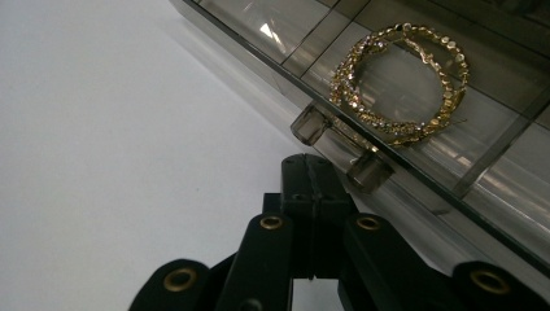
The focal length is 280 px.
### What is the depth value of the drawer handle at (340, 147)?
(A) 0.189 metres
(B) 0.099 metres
(B)

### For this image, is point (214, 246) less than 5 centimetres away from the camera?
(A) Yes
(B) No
(B)

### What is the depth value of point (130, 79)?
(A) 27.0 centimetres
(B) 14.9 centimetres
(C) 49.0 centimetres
(B)

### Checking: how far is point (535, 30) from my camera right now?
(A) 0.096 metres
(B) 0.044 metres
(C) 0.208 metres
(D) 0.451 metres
(A)

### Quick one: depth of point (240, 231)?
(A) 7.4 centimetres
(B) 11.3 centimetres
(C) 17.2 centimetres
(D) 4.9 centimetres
(B)

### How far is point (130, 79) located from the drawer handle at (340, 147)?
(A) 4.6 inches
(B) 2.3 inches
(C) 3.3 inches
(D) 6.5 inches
(A)

